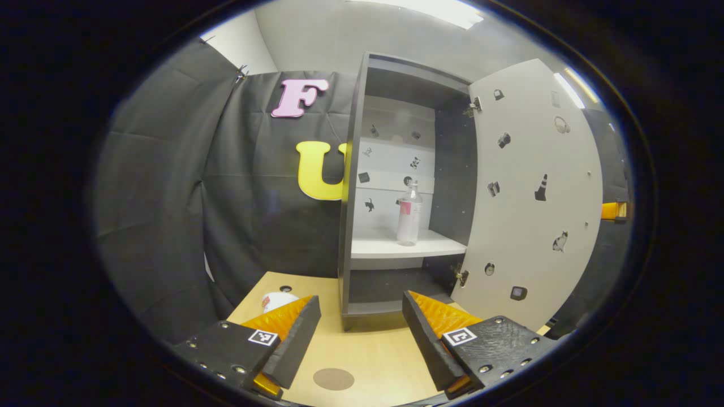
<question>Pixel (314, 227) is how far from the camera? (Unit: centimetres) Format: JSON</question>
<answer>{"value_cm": 85.6}</answer>
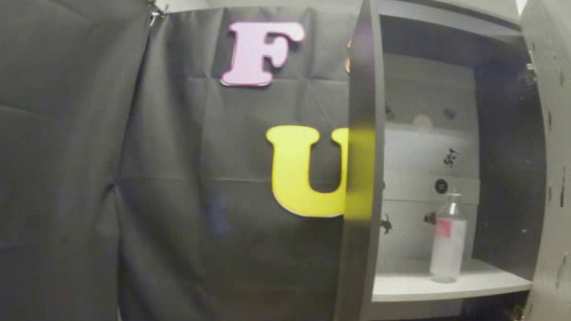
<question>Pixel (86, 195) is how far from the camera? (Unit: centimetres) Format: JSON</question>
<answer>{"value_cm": 78.0}</answer>
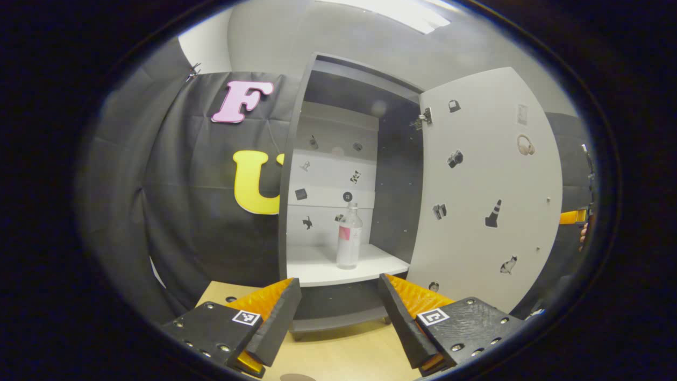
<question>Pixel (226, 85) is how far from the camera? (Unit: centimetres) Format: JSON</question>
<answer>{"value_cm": 67.3}</answer>
